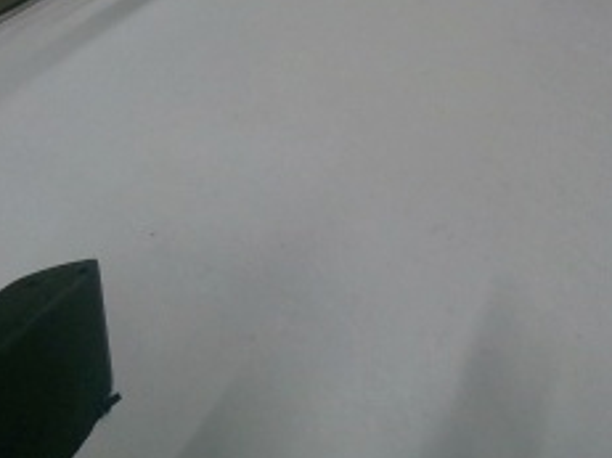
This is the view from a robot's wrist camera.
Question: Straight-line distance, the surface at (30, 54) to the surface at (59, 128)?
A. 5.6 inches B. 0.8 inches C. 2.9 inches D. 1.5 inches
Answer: D

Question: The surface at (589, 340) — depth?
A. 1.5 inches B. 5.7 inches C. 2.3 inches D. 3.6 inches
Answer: B

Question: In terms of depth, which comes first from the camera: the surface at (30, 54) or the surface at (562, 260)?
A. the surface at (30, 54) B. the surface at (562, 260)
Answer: B

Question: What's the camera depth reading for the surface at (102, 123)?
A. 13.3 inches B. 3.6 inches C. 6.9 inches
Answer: C

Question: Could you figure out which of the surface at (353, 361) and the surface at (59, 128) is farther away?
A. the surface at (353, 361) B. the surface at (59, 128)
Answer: B

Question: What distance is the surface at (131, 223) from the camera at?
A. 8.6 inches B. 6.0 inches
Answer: B

